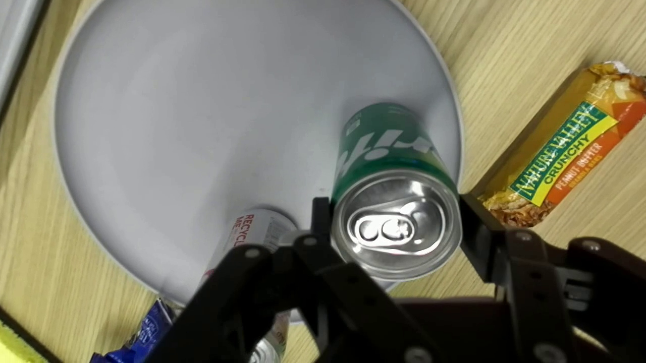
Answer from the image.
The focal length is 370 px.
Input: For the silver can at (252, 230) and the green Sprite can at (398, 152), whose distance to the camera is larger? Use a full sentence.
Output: Of the silver can at (252, 230) and the green Sprite can at (398, 152), the more distant from the viewpoint is the silver can.
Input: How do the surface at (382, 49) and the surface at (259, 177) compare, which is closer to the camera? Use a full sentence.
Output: Between the surface at (382, 49) and the surface at (259, 177), the one that comes first in depth is the surface at (382, 49).
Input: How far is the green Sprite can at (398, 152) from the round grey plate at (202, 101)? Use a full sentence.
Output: The estimated distance from the round grey plate at (202, 101) to the green Sprite can at (398, 152) is 5.6 inches.
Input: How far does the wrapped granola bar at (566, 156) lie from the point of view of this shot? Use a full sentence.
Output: Along the camera's viewing axis, the wrapped granola bar at (566, 156) is 8.9 inches out.
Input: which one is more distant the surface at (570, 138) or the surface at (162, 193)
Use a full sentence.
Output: Measured from the camera, the farther of the surface at (570, 138) and the surface at (162, 193) is the surface at (162, 193).
